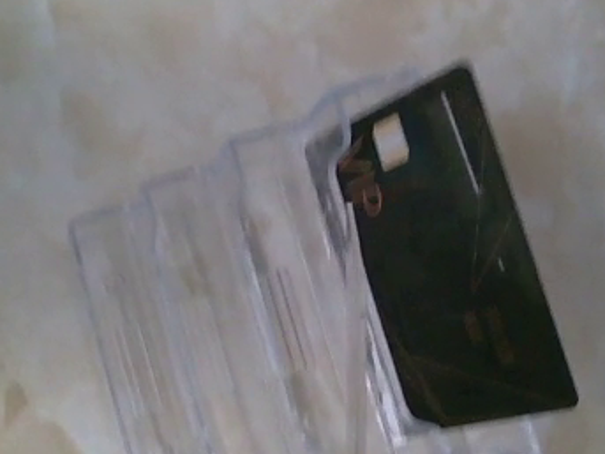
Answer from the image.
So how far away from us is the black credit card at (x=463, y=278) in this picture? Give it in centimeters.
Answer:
17.0 centimeters.
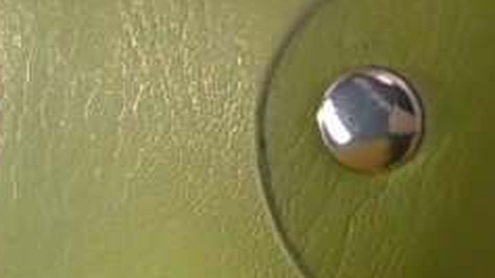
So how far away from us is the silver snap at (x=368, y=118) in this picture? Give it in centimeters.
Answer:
7.6 centimeters.
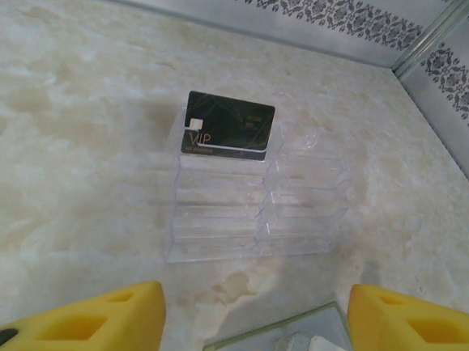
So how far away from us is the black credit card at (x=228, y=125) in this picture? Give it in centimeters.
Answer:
28.7 centimeters.
